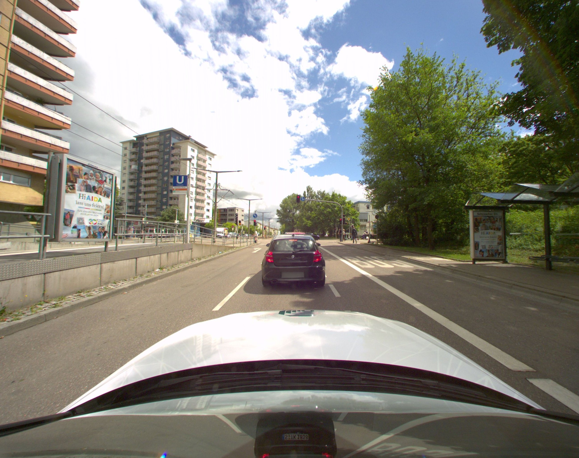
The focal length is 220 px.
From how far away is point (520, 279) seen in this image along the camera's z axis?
19.2ft

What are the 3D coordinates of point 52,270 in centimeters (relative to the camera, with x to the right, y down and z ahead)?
(-486, 86, 436)

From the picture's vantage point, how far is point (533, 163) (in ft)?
70.2

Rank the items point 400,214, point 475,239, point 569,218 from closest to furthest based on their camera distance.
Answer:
1. point 475,239
2. point 569,218
3. point 400,214

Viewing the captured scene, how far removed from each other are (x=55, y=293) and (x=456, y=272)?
10.8m

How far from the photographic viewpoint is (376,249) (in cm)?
1549

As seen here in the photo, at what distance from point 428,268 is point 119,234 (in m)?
10.8

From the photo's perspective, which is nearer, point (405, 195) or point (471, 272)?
point (471, 272)

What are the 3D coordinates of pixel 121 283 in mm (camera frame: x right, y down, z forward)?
(-4581, 1465, 5753)

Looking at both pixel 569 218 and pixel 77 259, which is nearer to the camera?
pixel 77 259

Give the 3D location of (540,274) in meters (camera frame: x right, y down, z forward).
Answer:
(7.53, 1.39, 6.61)

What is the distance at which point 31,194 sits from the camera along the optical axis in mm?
21922

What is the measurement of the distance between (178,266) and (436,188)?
1413 cm

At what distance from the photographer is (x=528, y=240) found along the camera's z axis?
1222cm

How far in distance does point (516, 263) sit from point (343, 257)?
6974 millimetres

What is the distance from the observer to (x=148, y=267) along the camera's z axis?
7231mm

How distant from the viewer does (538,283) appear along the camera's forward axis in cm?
545

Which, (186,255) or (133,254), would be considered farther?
(186,255)

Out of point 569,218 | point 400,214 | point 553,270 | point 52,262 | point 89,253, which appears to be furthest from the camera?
point 400,214

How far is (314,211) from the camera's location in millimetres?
59898

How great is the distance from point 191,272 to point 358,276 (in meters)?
6.05

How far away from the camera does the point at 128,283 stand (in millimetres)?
5943

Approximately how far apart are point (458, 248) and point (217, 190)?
26.7 meters
